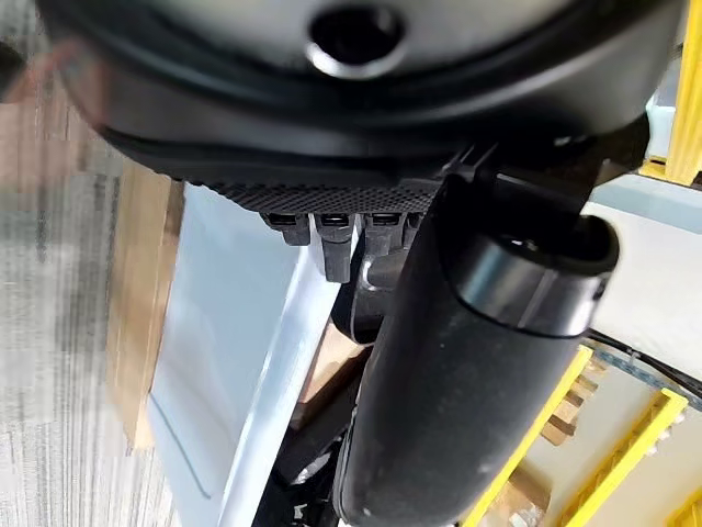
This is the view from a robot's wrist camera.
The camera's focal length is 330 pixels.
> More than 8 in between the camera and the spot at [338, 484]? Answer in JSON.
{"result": false}
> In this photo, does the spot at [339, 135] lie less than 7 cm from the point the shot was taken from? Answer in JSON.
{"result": true}
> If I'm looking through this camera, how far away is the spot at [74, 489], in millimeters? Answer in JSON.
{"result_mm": 655}
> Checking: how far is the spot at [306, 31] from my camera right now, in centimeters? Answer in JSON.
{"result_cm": 4.2}
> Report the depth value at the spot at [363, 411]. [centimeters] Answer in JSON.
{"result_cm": 9.0}
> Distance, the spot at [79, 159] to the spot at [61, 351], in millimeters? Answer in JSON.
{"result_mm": 309}
